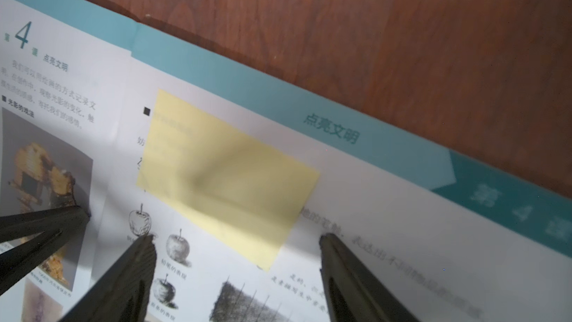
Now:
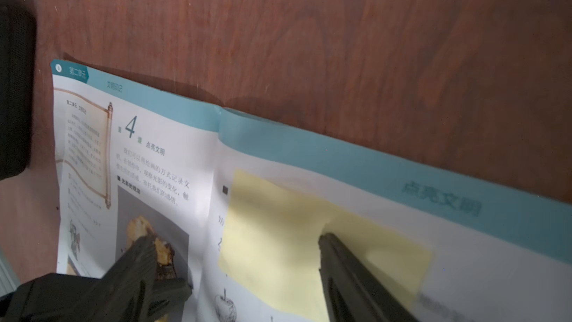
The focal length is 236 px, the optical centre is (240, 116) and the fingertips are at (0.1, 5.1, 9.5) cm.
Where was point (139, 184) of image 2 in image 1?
[33, 106]
